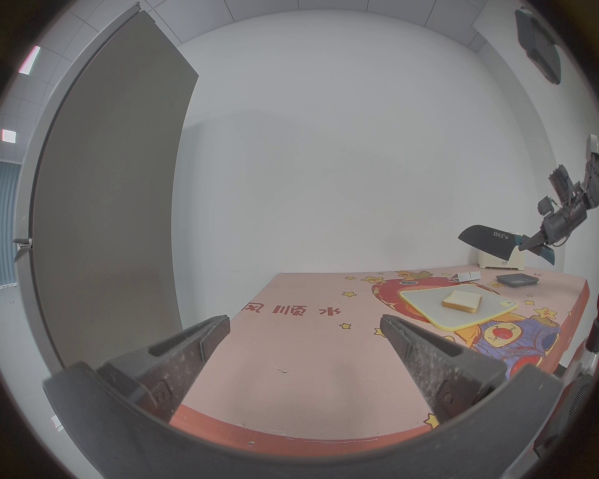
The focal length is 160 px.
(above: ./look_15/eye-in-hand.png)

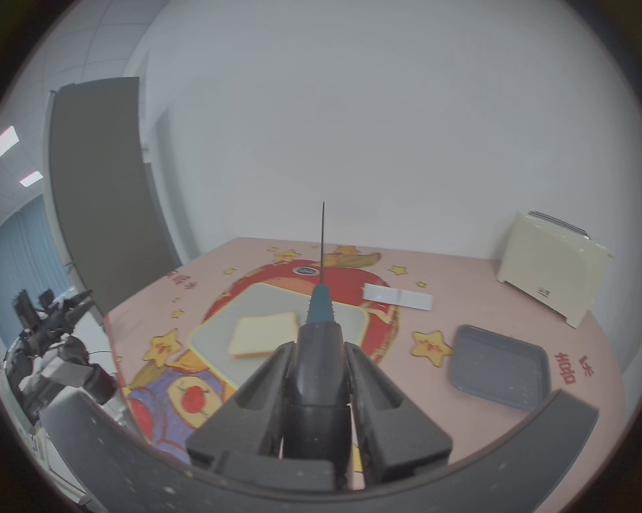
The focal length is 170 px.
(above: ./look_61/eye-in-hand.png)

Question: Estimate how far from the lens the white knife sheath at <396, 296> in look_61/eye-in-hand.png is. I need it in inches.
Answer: 10.5

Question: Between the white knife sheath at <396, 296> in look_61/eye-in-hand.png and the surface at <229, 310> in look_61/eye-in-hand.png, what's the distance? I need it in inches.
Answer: 11.3

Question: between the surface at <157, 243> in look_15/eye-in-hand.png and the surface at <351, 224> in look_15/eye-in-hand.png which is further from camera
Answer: surface at <351, 224> in look_15/eye-in-hand.png

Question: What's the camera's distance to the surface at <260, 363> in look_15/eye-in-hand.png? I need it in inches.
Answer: 6.3

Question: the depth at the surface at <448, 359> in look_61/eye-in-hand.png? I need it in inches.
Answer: 6.7

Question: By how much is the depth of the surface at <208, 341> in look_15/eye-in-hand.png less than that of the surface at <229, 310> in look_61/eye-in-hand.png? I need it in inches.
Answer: 8.1

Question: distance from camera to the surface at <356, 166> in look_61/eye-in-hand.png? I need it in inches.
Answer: 17.2

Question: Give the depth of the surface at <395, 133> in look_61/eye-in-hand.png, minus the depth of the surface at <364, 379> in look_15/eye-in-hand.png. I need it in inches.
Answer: 8.0

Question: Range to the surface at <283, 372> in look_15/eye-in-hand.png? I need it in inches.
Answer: 5.8

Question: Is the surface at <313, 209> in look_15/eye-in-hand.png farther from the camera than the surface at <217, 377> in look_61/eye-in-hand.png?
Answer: yes

